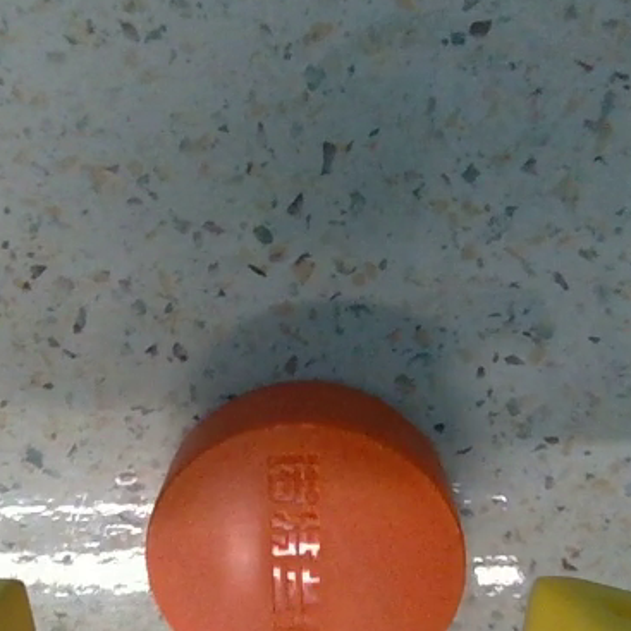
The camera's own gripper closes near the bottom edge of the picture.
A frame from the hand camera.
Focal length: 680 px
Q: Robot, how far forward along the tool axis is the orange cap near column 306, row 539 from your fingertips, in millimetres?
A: Roughly 12 mm.
